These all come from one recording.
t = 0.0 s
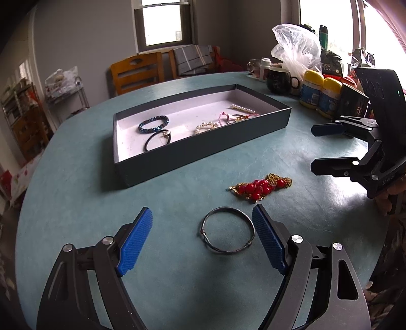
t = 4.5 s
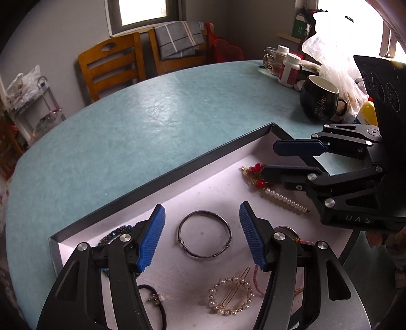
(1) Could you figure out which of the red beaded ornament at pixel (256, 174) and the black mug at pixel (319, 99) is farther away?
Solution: the black mug
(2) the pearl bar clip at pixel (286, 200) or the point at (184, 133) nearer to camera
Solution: the pearl bar clip at pixel (286, 200)
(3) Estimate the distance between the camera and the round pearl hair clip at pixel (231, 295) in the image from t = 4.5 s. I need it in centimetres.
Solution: 10.3cm
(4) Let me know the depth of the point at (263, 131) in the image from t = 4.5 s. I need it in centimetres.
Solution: 17.5cm
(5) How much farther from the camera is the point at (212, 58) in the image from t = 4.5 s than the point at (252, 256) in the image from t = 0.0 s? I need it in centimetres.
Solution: 74.8cm
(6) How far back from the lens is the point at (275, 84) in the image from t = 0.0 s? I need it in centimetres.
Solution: 39.0cm
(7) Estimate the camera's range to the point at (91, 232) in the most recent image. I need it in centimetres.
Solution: 12.1cm
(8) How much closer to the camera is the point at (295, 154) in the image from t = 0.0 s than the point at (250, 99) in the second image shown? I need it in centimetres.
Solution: 7.5cm
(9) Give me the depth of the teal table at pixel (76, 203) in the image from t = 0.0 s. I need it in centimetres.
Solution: 16.2cm
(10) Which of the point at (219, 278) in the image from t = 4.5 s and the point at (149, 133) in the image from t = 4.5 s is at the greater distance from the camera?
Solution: the point at (149, 133) in the image from t = 4.5 s
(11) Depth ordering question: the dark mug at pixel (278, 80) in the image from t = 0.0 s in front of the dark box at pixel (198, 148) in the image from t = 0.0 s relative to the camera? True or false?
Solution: false
